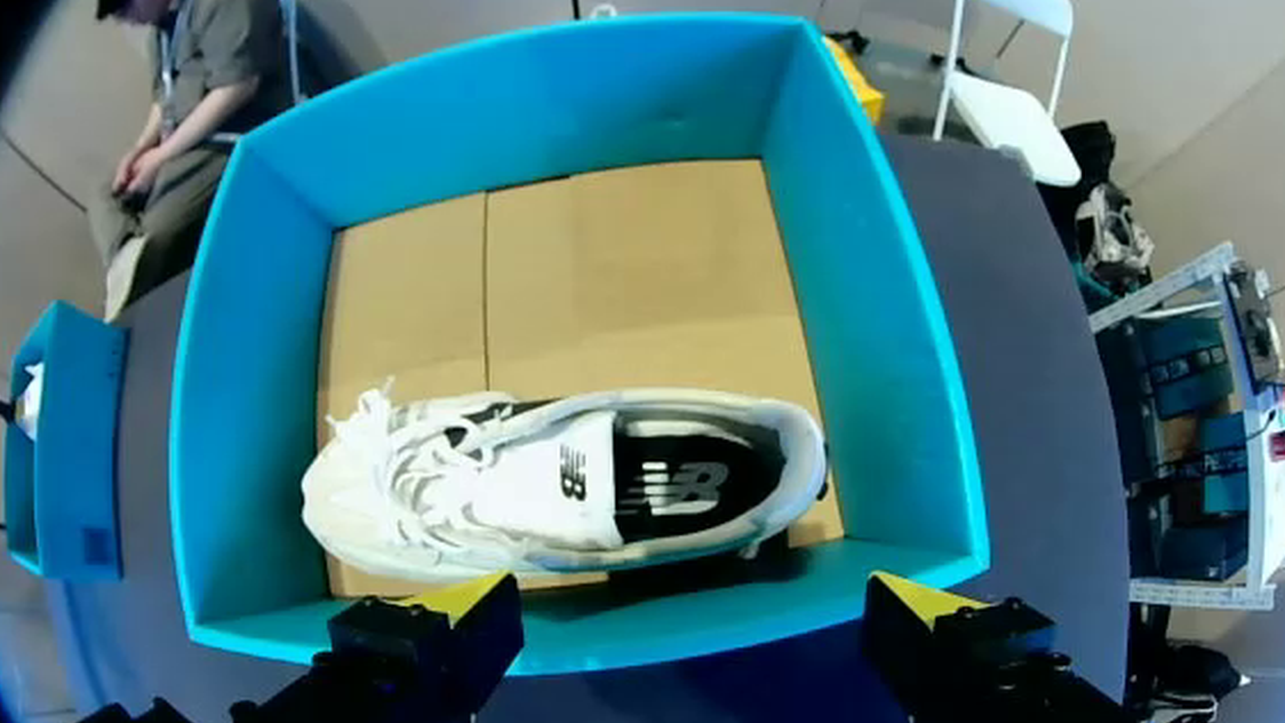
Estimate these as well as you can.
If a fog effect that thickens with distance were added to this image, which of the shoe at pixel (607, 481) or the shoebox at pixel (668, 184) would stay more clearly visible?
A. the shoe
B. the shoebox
A. the shoe
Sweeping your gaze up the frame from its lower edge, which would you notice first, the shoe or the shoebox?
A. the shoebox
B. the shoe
B. the shoe
